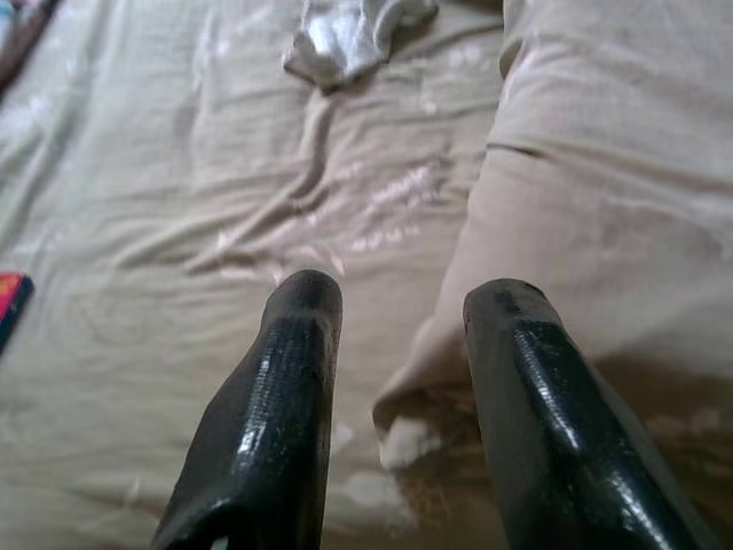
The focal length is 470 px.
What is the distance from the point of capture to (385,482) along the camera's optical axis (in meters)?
0.316

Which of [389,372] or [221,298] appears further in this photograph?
[221,298]

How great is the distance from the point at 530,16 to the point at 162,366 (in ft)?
1.593

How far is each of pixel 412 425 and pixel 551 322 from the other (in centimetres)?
24.8

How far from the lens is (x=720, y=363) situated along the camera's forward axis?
0.228 meters

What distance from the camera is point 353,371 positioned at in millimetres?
362

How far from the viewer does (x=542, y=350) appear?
0.068 metres

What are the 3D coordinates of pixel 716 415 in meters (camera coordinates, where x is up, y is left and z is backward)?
(-0.072, -0.176, -0.228)

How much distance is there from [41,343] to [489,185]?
16.18 inches

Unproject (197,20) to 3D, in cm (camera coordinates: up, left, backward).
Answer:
(36.8, 25.0, -65.7)

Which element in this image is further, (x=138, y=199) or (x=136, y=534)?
(x=138, y=199)

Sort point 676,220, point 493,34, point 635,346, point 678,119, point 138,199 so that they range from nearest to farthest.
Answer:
point 635,346, point 676,220, point 678,119, point 138,199, point 493,34

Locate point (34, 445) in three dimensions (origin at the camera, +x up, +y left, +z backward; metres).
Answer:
(-0.137, 0.266, -0.358)

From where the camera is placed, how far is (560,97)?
0.351 meters

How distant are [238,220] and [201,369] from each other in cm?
15.7

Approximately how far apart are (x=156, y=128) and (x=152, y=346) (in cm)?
29.2

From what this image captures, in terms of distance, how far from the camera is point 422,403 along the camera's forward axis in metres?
0.310

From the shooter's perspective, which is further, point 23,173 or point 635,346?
point 23,173

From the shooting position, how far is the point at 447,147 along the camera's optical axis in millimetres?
489

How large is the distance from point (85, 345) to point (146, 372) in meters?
0.070

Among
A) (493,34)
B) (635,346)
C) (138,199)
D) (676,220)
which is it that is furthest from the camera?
(493,34)

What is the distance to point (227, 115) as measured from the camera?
1.802 ft

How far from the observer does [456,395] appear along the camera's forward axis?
299 mm
